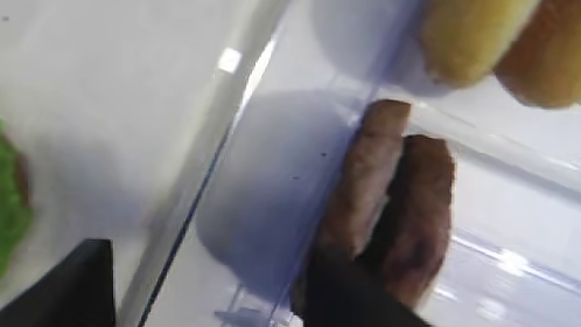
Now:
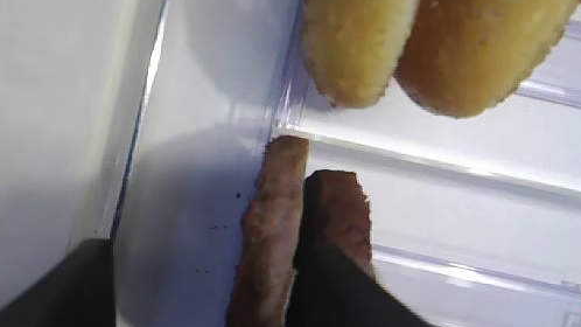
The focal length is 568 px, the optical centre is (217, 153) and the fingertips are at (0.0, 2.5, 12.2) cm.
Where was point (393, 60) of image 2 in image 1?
[508, 43]
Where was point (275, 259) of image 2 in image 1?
[373, 183]
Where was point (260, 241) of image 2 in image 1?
[362, 167]
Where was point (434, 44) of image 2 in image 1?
[544, 39]
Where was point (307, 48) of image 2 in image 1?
[427, 28]
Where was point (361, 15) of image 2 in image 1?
[489, 1]
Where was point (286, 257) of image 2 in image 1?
[382, 184]
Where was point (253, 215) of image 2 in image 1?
[361, 146]
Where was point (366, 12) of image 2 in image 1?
out of view
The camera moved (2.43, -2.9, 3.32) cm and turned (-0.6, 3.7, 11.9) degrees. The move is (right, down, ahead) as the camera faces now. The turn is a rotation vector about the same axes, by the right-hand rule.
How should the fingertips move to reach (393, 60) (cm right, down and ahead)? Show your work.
Match in image 1: (508, 43)
Lens distortion: small
Without the rotation = (508, 43) rotated by (0.6, -3.7, -11.9) degrees = (436, -12)
Parallax in y = -12 - 60 = -72 px
Pixels from centre = -12 - 153 = -165 px
Depth = (focal length * move down - pixels from centre * move ahead) / parallax = (568 * (-2.9) - (-165) * 3.32) / (-72) = (-1647.2 - (-547.8)) / (-72) = -1099.4 / (-72) = 15.3 cm
Right of the camera = (x - centre x) * depth / focal length = (393 - 217) * 15.3 / 568 = 4.7 cm
Down from the camera = (y - centre y) * depth / focal length = (60 - 153) * 15.3 / 568 = -2.5 cm
From the fingertips = (right, down, depth) - fingertips = (4.7, -2.5, 15.3) - (0.0, 2.5, 12.2) = (4.7, -5.0, 3.1) cm
Between the fingers? no
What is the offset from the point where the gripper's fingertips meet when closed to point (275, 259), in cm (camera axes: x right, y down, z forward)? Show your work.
Match in image 1: (373, 183)
Lens distortion: small
Without the rotation = (373, 183) rotated by (0.6, -3.7, -11.9) degrees = (337, 148)
Parallax in y = 148 - 259 = -111 px
Pixels from centre = 148 - 153 = -5 px
Depth = (focal length * move down - pixels from centre * move ahead) / parallax = (568 * (-2.9) - (-5) * 3.32) / (-111) = (-1647.2 - (-16.6)) / (-111) = -1630.6 / (-111) = 14.7 cm
Right of the camera = (x - centre x) * depth / focal length = (275 - 217) * 14.7 / 568 = 1.5 cm
Down from the camera = (y - centre y) * depth / focal length = (259 - 153) * 14.7 / 568 = 2.7 cm
From the fingertips = (right, down, depth) - fingertips = (1.5, 2.7, 14.7) - (0.0, 2.5, 12.2) = (1.5, 0.2, 2.5) cm
Between the fingers? no
